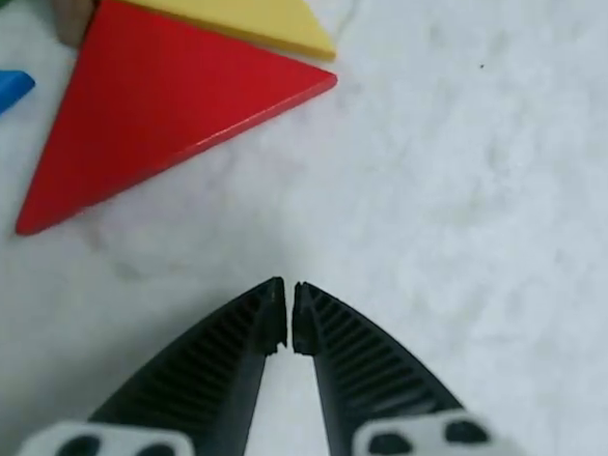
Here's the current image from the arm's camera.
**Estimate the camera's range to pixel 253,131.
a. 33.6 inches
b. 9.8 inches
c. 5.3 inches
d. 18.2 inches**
c.

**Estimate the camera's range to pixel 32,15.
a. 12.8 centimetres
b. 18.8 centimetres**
a.

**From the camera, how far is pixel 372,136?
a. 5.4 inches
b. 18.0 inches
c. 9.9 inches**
a.

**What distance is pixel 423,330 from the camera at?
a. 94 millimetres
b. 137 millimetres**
b.

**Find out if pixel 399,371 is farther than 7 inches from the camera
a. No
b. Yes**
a.

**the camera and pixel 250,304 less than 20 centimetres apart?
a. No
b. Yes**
b.

